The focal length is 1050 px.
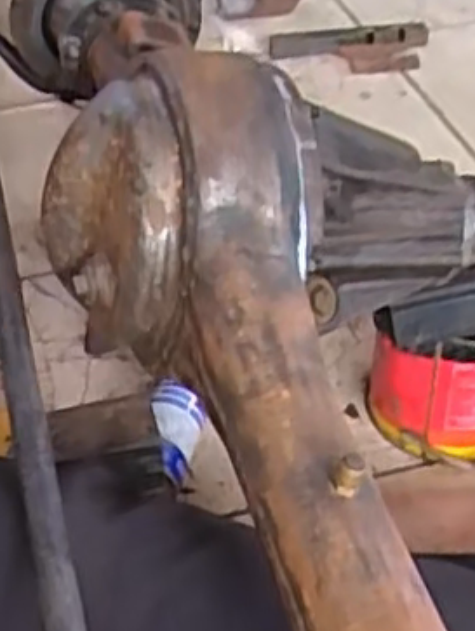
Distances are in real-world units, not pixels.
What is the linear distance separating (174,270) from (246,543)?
0.188 metres

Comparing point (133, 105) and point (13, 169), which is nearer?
point (133, 105)

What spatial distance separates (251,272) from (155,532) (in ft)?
0.584

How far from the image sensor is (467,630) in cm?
73.9

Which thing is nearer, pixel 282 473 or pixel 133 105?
pixel 282 473

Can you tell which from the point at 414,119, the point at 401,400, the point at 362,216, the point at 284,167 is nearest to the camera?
the point at 284,167

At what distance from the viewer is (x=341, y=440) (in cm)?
61.2

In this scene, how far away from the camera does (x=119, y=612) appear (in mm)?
605

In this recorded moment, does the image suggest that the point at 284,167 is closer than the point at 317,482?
No

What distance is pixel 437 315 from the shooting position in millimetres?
902

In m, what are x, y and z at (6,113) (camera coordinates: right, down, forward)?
(-0.339, -0.296, 1.507)

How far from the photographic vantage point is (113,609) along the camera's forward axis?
60.5cm

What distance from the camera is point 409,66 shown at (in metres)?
1.522

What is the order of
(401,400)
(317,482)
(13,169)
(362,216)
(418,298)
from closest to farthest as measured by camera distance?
1. (317,482)
2. (362,216)
3. (418,298)
4. (401,400)
5. (13,169)

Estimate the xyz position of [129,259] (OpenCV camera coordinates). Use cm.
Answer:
(-7.6, -3.9, 73.3)

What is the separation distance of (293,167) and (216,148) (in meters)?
0.054

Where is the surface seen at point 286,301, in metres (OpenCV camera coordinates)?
(0.032, -0.009, 0.688)

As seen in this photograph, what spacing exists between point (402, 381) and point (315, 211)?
0.317 m

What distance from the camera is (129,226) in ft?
2.382

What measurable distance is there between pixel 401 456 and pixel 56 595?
0.542m

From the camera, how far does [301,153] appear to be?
72.1 cm

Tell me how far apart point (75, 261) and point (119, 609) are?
11.35 inches

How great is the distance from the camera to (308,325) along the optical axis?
679 mm
